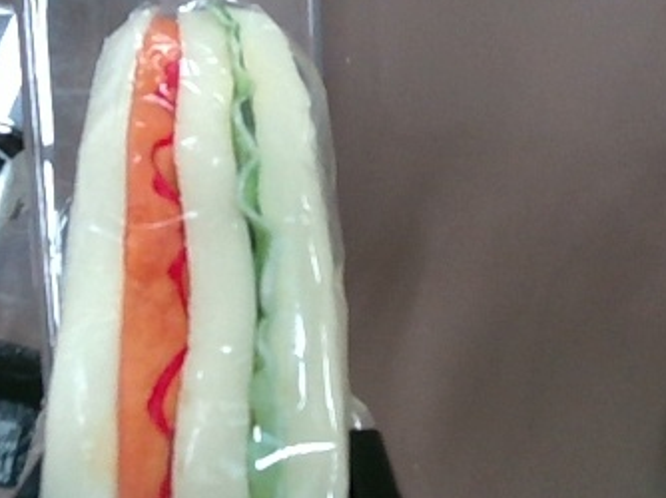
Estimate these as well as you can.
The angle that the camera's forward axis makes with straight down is 14°.
